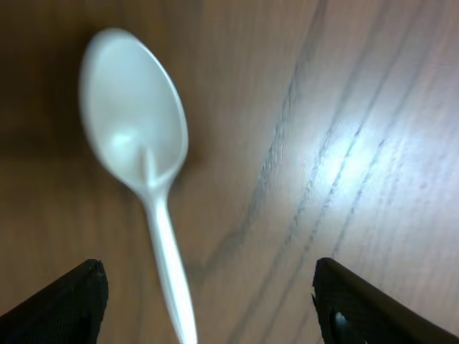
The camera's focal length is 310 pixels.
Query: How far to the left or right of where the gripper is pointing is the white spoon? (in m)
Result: Left by 0.028 metres.
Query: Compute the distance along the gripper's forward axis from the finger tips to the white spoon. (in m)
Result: 0.048 metres.
